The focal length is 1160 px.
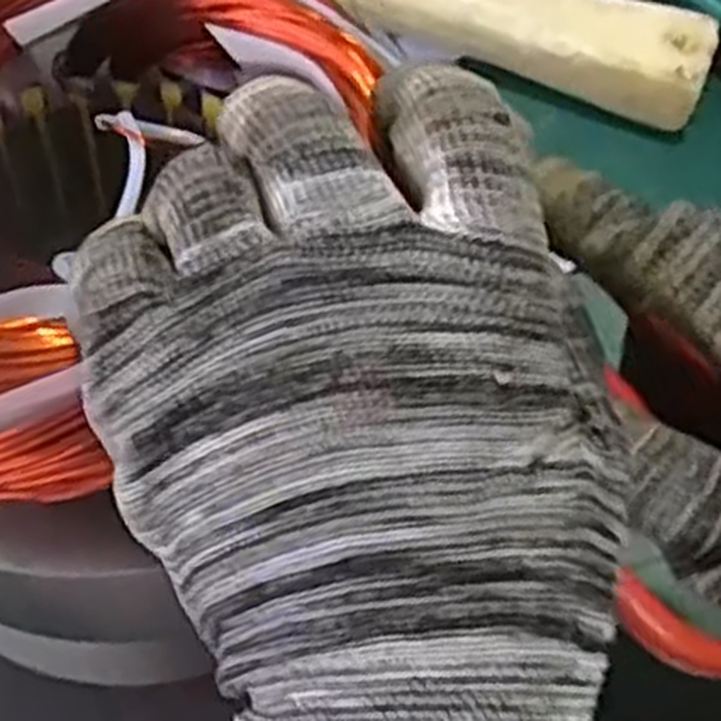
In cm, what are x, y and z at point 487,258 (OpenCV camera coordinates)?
(2.0, -1.7, 19.0)

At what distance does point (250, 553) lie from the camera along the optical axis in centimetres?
19.0

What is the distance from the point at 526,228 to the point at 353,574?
0.063m

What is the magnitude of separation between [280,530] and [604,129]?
324mm

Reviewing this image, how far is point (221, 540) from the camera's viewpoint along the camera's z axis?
7.52 inches

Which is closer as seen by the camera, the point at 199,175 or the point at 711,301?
the point at 199,175

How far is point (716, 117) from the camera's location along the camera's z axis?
0.468 metres

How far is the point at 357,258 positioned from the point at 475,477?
0.039 metres

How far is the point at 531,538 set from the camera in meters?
0.191

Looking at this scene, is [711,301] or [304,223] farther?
[711,301]

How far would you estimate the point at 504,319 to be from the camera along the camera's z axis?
0.188 m

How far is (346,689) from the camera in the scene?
0.618 ft

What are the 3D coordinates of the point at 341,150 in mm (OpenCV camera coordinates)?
(-3, -36, 195)

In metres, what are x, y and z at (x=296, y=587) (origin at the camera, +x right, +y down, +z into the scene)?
(-0.011, 0.036, 0.189)

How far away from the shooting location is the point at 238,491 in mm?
188

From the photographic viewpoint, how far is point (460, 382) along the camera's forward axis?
0.610ft

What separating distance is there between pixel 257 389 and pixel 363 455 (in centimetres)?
2.0

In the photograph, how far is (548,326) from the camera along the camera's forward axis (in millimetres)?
193

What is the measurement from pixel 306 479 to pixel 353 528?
0.011 metres

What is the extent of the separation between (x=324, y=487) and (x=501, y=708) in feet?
0.145
